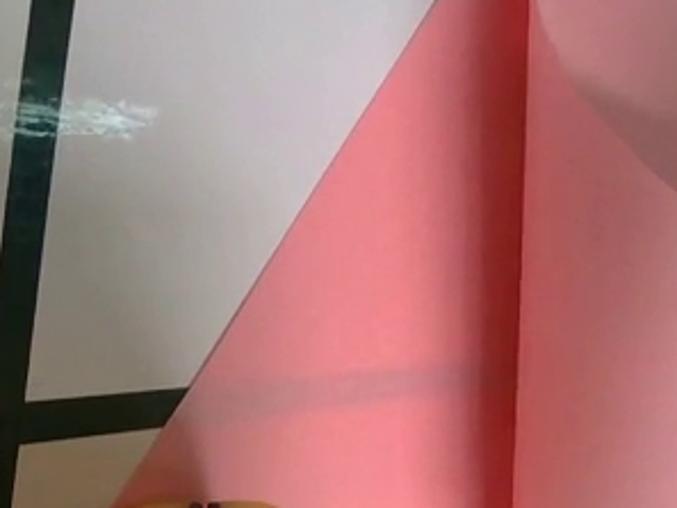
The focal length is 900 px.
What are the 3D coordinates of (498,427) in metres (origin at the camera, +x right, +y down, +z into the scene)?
(0.022, 0.024, 0.132)

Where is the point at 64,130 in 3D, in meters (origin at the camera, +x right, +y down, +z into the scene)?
(-0.023, -0.010, 0.073)

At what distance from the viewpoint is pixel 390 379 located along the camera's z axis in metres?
0.11

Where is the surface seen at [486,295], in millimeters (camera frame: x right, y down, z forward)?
(19, 5, 122)

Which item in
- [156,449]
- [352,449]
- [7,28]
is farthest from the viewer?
[352,449]

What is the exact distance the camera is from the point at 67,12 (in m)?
0.07

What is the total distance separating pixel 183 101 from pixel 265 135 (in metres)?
0.01

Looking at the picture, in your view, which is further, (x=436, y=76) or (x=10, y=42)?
(x=436, y=76)

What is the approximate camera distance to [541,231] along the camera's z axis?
0.391 ft

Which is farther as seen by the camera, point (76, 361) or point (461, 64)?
point (461, 64)

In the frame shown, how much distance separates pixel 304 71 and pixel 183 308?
27 millimetres

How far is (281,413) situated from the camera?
3.92 inches

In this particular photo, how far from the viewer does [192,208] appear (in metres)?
0.09

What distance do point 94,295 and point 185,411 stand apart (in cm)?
1.7

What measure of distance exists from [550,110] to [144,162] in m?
0.06

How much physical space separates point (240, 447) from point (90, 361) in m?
0.02

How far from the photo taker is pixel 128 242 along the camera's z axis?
0.08 metres

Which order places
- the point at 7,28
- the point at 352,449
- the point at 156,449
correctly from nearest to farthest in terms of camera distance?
the point at 7,28 → the point at 156,449 → the point at 352,449

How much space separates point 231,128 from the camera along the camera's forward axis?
0.09 m

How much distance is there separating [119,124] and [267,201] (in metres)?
0.02

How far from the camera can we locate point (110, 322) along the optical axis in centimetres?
8.1

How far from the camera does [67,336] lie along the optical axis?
0.08 m
